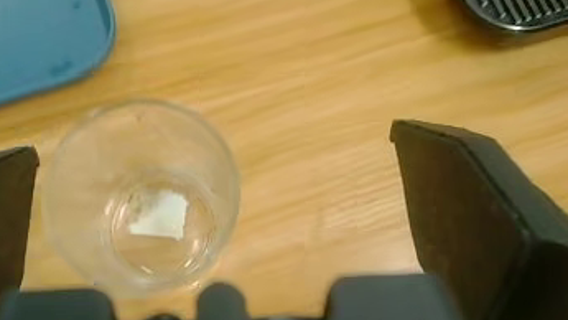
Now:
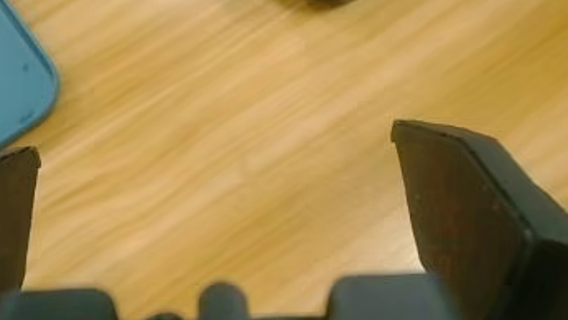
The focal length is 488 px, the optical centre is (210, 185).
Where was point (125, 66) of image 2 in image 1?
[204, 43]
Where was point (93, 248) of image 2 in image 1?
[98, 270]
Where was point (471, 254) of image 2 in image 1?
on the gripper
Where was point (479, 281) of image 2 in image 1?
on the gripper
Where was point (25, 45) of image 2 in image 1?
out of view
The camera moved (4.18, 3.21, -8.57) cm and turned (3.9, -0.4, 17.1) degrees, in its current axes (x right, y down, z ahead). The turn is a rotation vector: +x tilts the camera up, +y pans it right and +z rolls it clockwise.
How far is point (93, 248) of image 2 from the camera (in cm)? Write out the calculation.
Same point in image 1: (98, 270)
Lens distortion: small
With the camera's turn undone = (98, 270) rotated by (-3.9, 0.4, -17.1) degrees = (135, 333)
Shift in y = 333 - 248 = 85 px
Pixels from centre = 333 - 185 = 148 px
Depth = (focal length · move down - pixels from centre · move ahead) / shift = (488 · 3.21 - 148 · (-8.57)) / 85 = (1566.48 - (-1268.36)) / 85 = 2834.84 / 85 = 33.4 cm
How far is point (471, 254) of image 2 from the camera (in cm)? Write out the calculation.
Same point in image 1: it moves with the camera, so can't triangulate
Estimated depth ≈ 9.0 cm
